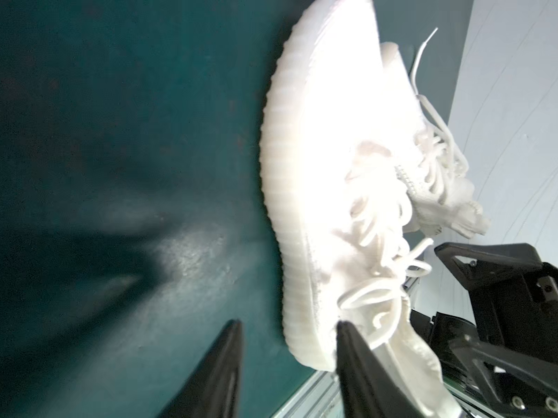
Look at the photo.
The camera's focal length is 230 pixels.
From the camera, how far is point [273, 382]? The depth is 19.1 centimeters.
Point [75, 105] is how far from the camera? Estimated at 7.3 centimeters.
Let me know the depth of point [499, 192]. Estimated at 55.9 centimeters.
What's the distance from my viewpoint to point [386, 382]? The camera is 6.4 centimeters from point [386, 382].
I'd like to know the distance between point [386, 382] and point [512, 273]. My estimate is 21.9 centimeters.
